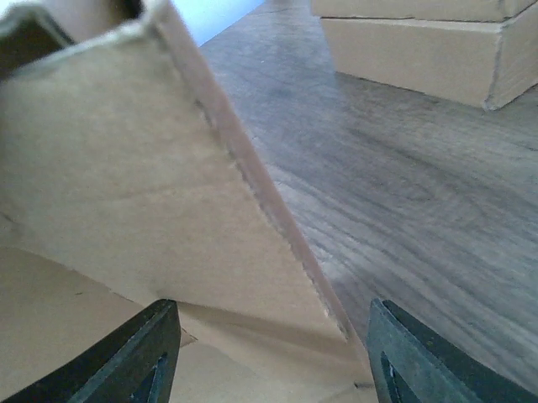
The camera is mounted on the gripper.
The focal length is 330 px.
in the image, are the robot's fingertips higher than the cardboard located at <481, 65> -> No.
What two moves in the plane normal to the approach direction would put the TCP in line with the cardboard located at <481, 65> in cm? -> Right 14.6 centimeters / up 6.2 centimeters.
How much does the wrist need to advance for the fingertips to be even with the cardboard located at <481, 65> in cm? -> Around 17.7 centimeters.
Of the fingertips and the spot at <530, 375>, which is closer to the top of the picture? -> The fingertips.
